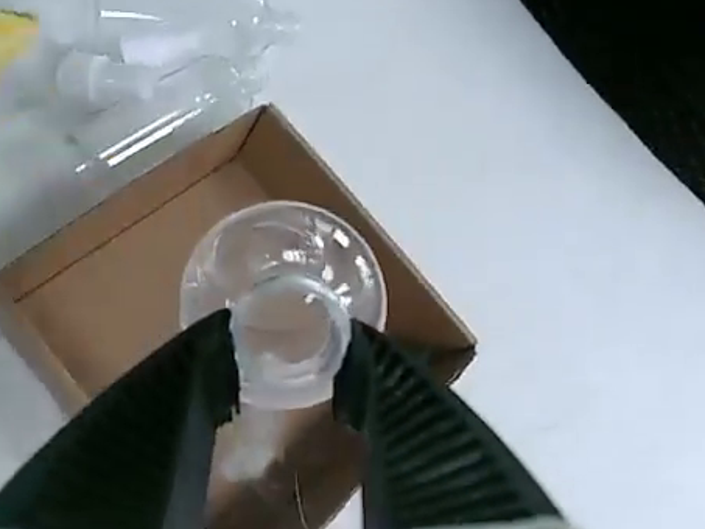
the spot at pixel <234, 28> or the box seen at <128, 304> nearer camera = box seen at <128, 304>
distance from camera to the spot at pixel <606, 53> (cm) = 53
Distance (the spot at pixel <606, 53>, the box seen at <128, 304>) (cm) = 40
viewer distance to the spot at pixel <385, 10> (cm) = 44
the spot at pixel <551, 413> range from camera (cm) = 39
